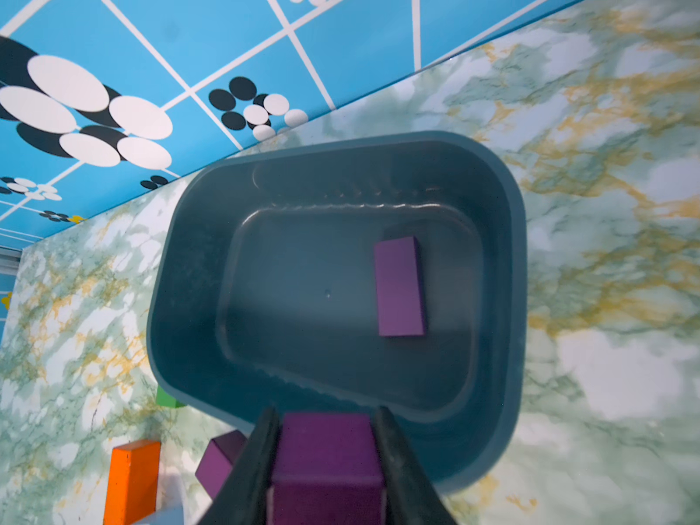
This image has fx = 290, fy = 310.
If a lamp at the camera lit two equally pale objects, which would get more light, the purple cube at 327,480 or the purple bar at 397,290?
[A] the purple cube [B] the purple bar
[A]
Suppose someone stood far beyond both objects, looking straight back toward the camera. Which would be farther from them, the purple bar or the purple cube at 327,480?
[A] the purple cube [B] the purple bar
[A]
